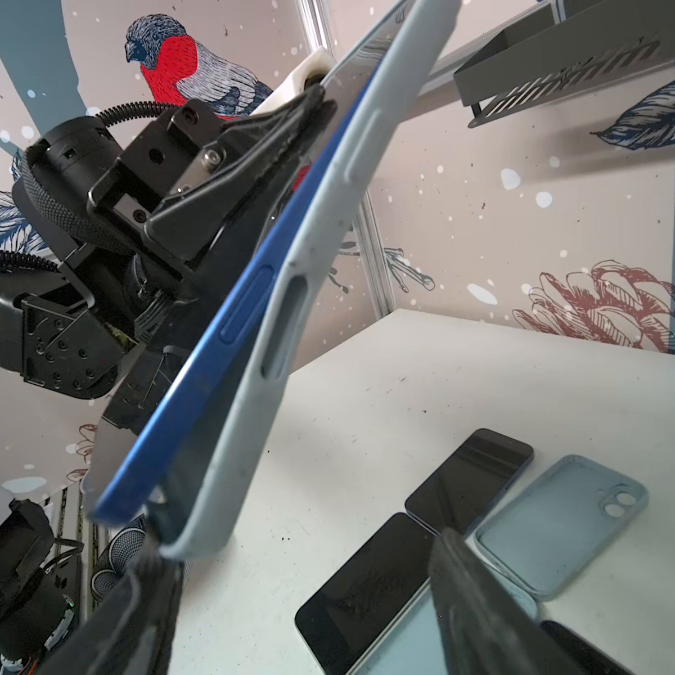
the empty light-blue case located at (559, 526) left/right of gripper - right
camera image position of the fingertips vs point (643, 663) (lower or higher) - higher
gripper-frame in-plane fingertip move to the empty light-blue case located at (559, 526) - 23.2 centimeters right, 21.8 centimeters down
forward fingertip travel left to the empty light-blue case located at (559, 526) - 17.0 centimeters
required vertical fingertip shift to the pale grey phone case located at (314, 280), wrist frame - 5.9 centimeters up
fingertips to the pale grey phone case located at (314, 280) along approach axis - 1.8 centimeters
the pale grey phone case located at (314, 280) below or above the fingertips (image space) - above
